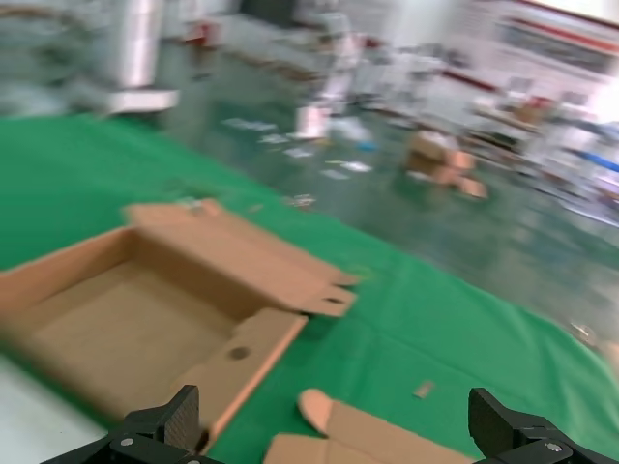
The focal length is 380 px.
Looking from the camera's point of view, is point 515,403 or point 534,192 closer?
point 515,403

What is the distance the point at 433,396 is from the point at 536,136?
15.549 ft

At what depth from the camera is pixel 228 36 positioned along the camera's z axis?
4.904 metres

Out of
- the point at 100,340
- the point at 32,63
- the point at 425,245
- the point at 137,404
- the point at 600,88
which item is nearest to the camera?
the point at 137,404

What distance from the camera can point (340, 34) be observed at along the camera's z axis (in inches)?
162.82

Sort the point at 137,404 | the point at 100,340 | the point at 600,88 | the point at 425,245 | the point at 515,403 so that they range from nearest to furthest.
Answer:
the point at 137,404 < the point at 100,340 < the point at 515,403 < the point at 425,245 < the point at 600,88

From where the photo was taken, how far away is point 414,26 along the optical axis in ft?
15.321

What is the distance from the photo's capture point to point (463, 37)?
449.2 cm

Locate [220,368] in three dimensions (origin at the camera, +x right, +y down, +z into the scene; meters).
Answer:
(-0.081, 0.119, 0.334)

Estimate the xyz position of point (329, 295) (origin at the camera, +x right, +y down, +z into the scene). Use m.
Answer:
(0.024, 0.081, 0.506)

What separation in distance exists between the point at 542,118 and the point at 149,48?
408.6 centimetres

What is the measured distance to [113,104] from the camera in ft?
8.355

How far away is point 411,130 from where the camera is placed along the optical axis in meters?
4.970

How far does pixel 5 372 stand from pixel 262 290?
0.786 ft

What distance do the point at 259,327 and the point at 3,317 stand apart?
239mm

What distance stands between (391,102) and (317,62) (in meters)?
1.124

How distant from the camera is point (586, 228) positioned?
3.769 meters

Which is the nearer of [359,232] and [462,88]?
[359,232]

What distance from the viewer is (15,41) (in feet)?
11.359

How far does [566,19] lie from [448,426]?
16.861 feet

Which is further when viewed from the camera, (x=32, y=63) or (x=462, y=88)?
(x=462, y=88)

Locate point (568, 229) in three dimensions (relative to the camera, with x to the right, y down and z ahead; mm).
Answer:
(2449, -47, 3580)

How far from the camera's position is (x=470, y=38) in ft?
14.655
